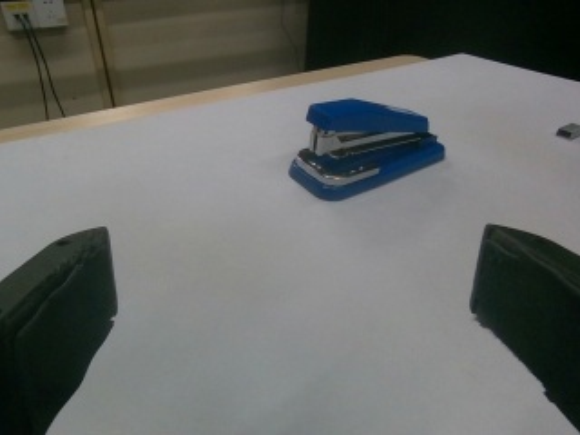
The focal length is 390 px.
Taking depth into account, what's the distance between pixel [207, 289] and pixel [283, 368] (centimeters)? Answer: Approximately 6.2 centimeters.
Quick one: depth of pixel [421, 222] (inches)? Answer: The depth is 10.8 inches.
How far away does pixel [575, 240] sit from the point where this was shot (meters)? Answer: The depth is 0.269 meters.
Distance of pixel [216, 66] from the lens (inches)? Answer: Around 63.1 inches.
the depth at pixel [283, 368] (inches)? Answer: It's 7.0 inches away.
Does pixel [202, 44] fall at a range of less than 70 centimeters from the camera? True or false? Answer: false
